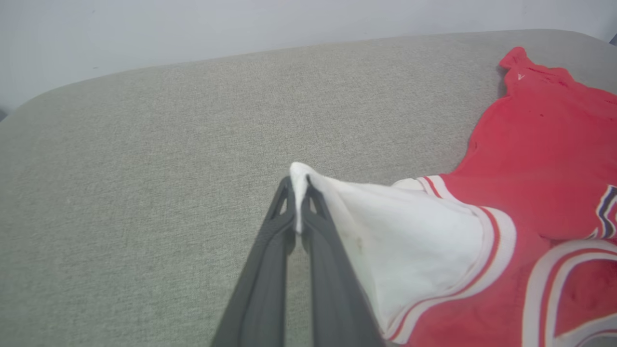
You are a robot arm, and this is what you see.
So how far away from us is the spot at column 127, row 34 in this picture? Depth: 18.6 in.
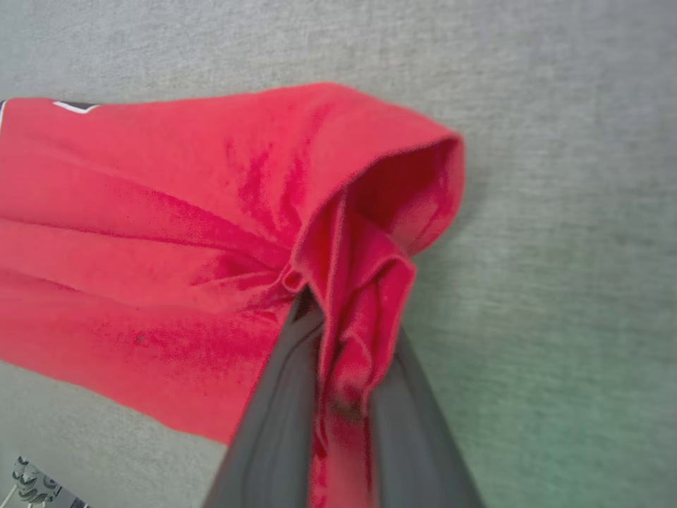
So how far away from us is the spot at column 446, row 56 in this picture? Depth: 3.9 in.
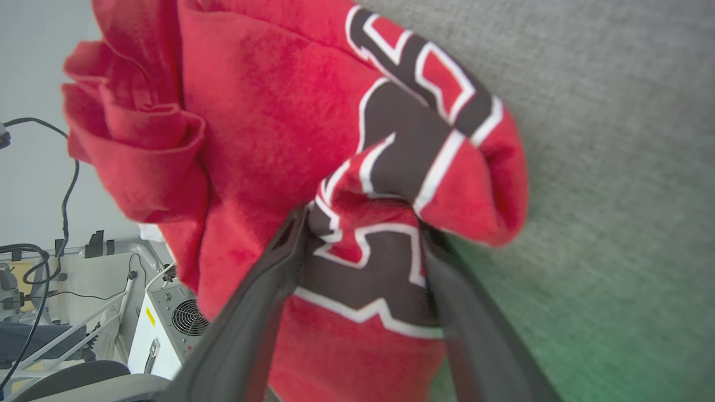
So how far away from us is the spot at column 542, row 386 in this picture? Depth: 2.0 in.
